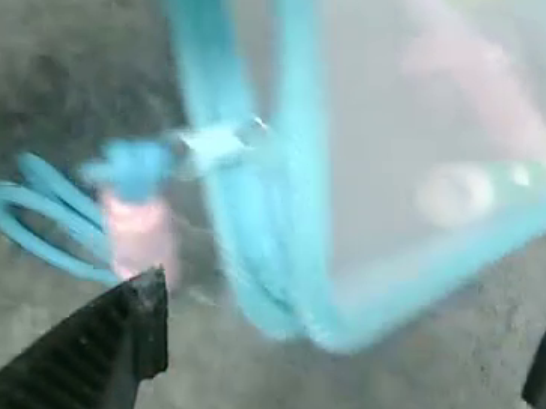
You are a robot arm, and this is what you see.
What depth does the camera see the spot at pixel (92, 59) at in centimetres? -> roughly 23.7 cm
What depth does the camera see the spot at pixel (112, 89) at in centimetres? -> roughly 23.9 cm
What depth does the camera see the spot at pixel (29, 293) at in centimetres? -> roughly 22.5 cm
What depth does the camera see the spot at pixel (542, 283) at in centimetres? -> roughly 29.6 cm
What depth does the camera see the spot at pixel (137, 296) at in centimetres? -> roughly 12.0 cm
